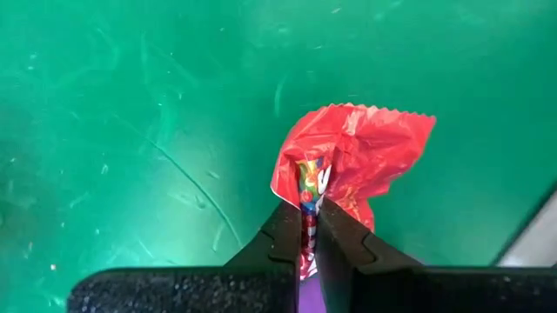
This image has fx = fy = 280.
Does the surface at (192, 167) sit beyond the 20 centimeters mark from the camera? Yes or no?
no
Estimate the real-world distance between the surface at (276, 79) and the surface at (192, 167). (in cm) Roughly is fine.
About 5 centimeters, straight-line.
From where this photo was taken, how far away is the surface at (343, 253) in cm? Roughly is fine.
Estimated at 6 centimeters.
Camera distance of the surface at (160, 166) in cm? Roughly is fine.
12 centimeters or so.
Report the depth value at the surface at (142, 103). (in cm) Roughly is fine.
It's 11 centimeters away.
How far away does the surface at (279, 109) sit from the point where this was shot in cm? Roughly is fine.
Roughly 12 centimeters.
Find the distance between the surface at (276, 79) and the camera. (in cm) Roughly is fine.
The surface at (276, 79) sits about 12 centimeters away.
